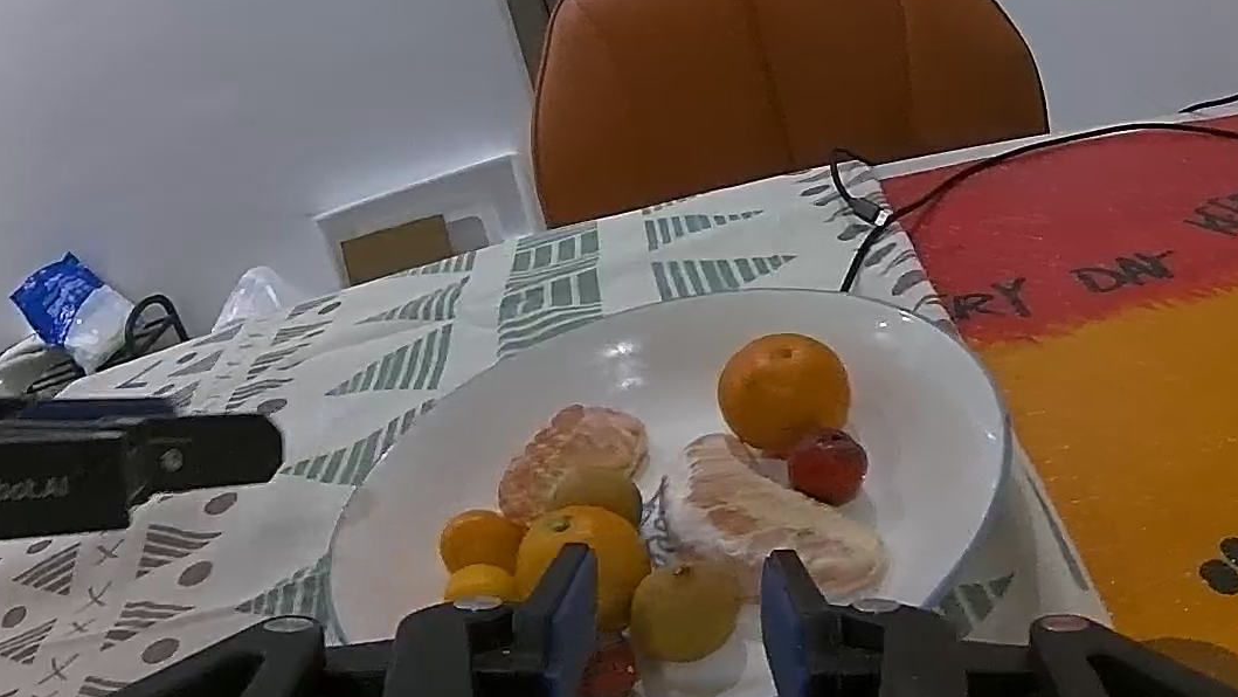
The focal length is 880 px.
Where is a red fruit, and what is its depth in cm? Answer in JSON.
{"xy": [828, 469], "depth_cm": 25.6}
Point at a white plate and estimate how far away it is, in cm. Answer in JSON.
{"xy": [926, 405], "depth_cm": 26.1}
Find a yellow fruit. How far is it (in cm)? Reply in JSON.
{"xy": [621, 558], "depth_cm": 23.2}
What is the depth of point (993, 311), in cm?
36.3
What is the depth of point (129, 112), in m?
1.656
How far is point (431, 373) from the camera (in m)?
0.432
